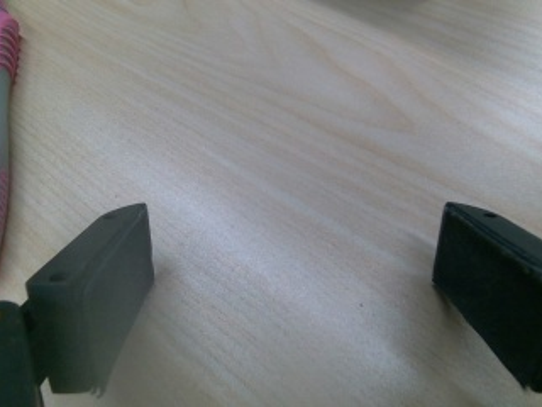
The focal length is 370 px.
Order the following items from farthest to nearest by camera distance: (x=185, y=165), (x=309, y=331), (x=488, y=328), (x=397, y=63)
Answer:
(x=397, y=63), (x=185, y=165), (x=309, y=331), (x=488, y=328)

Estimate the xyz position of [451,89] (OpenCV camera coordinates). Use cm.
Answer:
(6.8, -4.3, 14.1)

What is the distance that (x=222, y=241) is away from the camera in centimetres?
11.1

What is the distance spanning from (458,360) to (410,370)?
0.043 feet

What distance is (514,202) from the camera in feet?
0.389

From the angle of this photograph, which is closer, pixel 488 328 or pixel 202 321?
pixel 488 328

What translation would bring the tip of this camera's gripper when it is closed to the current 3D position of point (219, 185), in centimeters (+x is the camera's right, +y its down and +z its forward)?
(-2.3, -1.4, 0.7)

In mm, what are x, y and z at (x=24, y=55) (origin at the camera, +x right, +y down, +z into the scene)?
(-101, -60, 146)

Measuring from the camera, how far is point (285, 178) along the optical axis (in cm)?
12.1

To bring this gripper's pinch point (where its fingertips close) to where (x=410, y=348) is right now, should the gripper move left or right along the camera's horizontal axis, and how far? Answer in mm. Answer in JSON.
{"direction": "right", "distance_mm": 31}

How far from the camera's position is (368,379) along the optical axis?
0.094 meters

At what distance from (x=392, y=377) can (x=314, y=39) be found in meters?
0.127

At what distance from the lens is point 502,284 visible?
71 millimetres

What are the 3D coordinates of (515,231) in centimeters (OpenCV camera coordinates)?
(5.0, 0.6, 7.6)

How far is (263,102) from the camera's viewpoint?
13.6 cm

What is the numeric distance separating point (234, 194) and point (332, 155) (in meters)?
0.036

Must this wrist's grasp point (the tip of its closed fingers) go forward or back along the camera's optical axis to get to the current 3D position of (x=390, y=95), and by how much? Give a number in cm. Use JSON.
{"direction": "forward", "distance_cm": 2.6}

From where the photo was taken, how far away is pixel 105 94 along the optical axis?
137 mm

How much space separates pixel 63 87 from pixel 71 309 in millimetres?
111

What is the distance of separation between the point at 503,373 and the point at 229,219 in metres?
0.084

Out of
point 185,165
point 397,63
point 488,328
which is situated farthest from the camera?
point 397,63

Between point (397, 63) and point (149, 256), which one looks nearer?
point (149, 256)

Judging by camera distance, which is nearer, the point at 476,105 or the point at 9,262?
the point at 9,262

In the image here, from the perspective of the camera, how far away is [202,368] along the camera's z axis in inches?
3.72

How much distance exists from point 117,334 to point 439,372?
3.12 inches

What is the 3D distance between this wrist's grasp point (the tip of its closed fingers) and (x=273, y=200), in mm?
11

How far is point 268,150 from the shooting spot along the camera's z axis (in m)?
0.126
